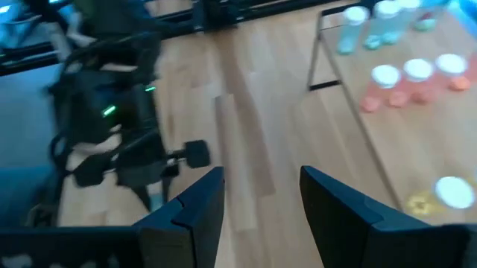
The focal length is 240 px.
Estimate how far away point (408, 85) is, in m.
0.266
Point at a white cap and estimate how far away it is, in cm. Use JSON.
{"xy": [384, 73], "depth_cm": 25.6}
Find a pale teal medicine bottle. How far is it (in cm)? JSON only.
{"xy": [384, 23], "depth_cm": 31.5}
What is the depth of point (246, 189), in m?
0.424
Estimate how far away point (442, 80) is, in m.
0.260
